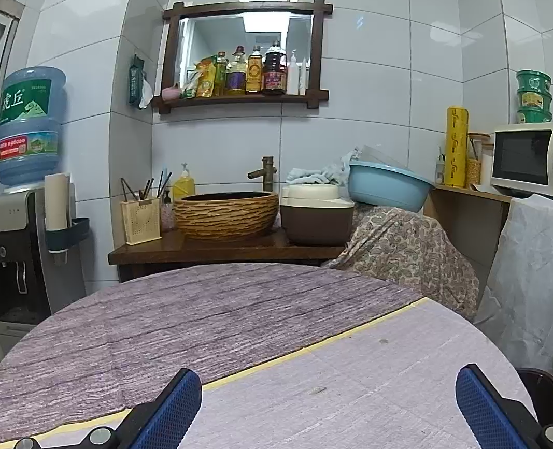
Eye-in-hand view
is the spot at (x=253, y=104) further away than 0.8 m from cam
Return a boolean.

true

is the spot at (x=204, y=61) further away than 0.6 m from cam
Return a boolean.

true

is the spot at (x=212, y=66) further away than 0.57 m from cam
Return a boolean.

true

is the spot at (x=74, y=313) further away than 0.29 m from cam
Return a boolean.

true

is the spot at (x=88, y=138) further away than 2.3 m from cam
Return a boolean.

false

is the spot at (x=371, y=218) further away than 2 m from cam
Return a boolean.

false

